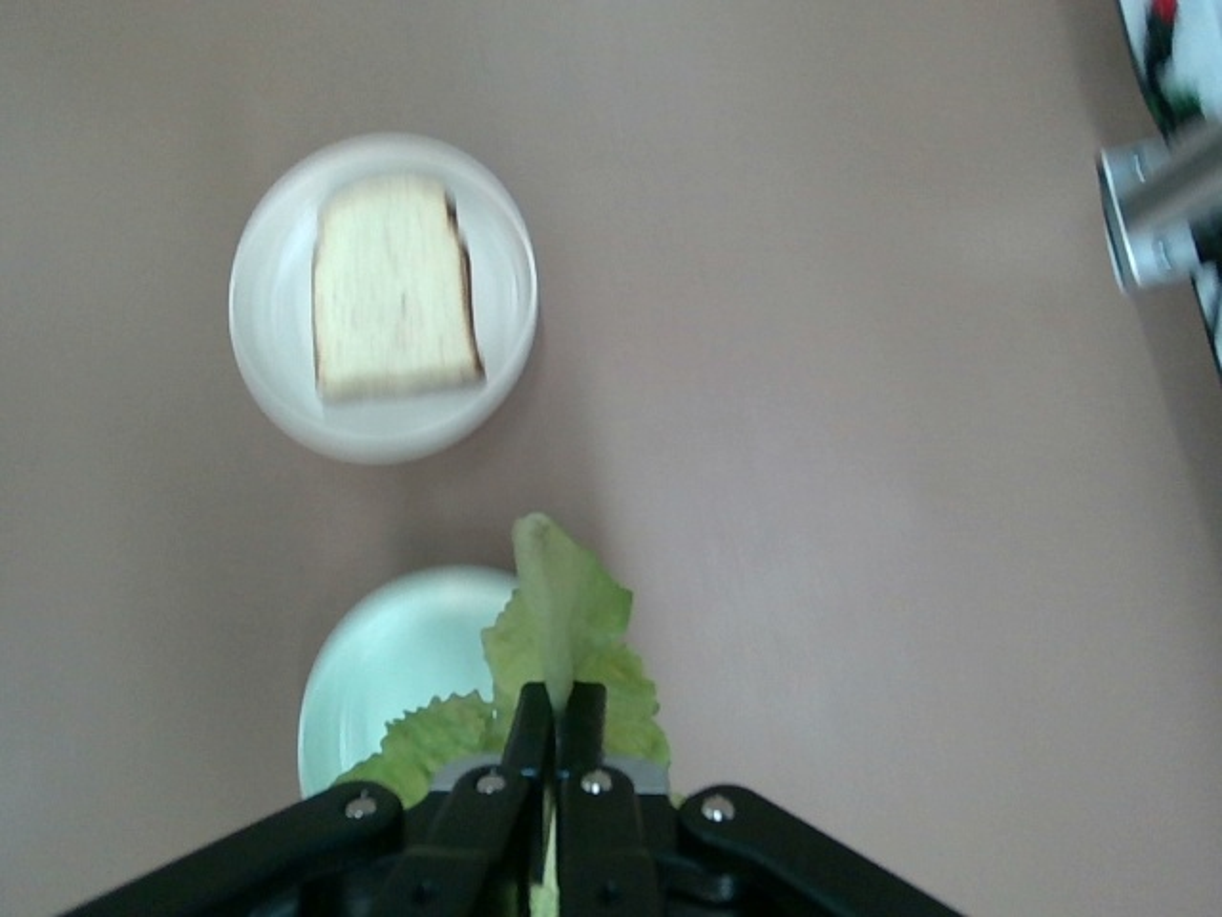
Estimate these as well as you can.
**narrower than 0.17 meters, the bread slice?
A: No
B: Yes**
B: Yes

